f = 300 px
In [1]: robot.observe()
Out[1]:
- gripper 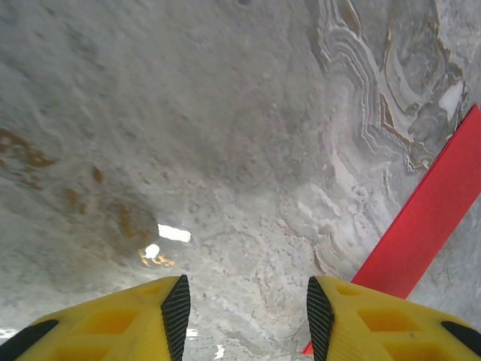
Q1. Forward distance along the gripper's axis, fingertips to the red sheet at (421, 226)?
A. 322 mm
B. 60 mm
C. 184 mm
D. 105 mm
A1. D

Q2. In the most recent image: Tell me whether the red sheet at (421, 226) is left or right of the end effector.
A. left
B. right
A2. B

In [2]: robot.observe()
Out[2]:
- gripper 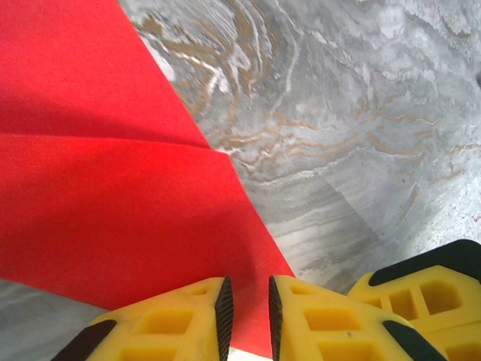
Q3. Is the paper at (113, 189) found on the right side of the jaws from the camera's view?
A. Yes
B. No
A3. B

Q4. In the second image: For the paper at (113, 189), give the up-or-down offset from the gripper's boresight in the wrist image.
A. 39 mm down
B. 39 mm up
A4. B

